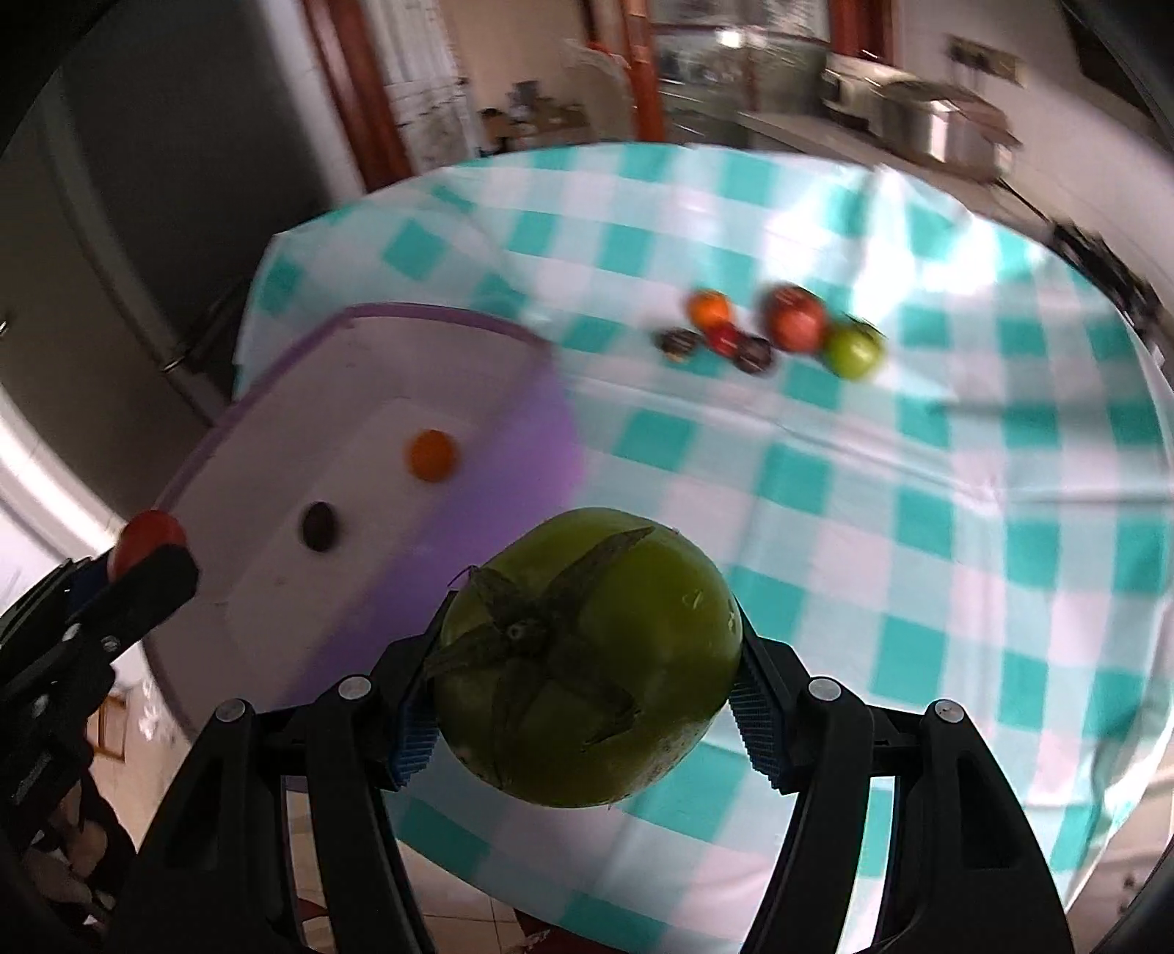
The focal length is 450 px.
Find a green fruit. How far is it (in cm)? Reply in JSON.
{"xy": [585, 660], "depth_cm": 6.9}
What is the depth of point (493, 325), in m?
0.287
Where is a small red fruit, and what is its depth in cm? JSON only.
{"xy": [723, 339], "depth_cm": 39.0}
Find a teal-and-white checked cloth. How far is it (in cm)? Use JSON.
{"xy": [955, 525], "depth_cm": 26.4}
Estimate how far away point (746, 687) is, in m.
0.084
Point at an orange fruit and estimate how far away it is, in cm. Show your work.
Position in the image: (434, 455)
Opposite edges: (432, 429), (432, 482)
Span in the image = 482 - 429 = 53 px
Real span ≈ 4.2 cm
Distance from the camera = focal length * real span / span in the image = 450 * 4.2 / 53 = 35.7 cm
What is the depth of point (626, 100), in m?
1.511
